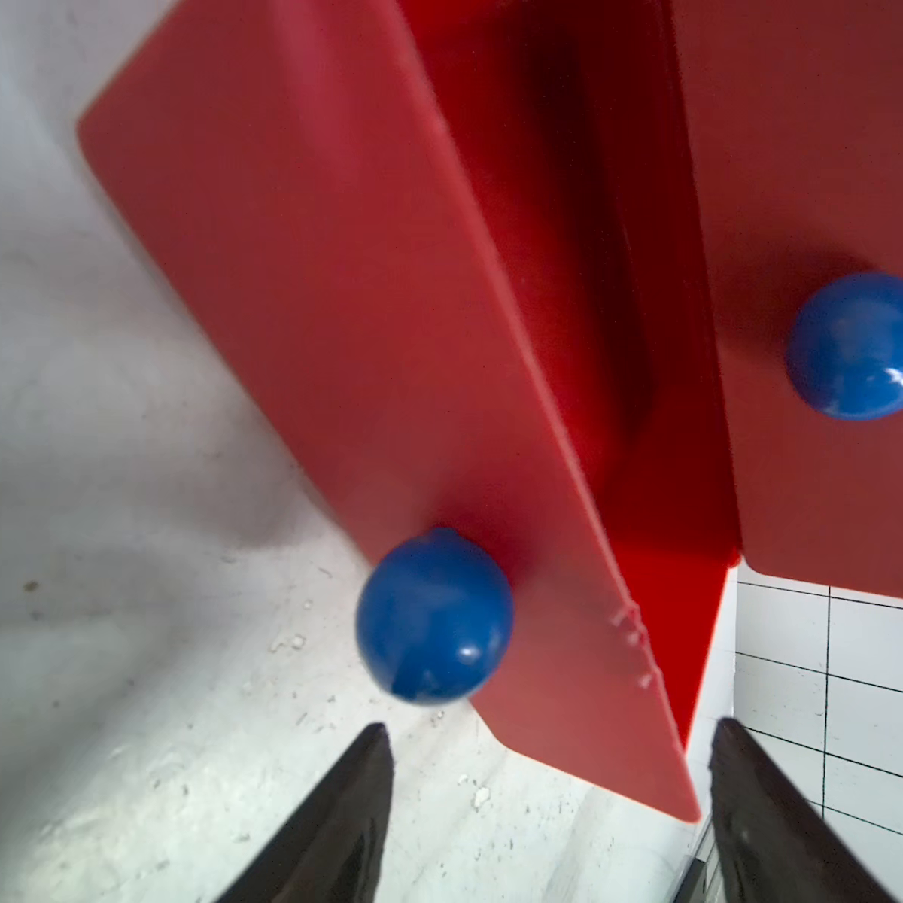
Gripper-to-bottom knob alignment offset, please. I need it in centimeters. To point right at the bottom knob, I need to shift 1.7cm to the left and 2.3cm up.
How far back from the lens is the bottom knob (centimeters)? The bottom knob has a depth from the camera of 9.0cm.
